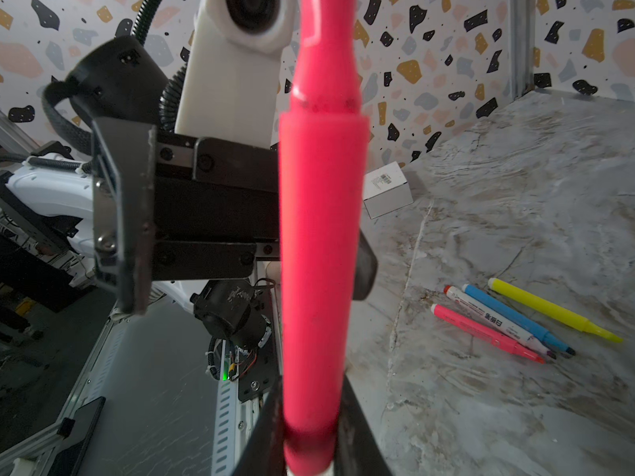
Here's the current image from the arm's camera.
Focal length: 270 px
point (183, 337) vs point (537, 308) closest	Point (537, 308).
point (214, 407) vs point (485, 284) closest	Point (485, 284).
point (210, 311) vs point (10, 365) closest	Point (210, 311).
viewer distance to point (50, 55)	46.7 cm.
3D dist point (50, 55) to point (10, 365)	340.0 cm.
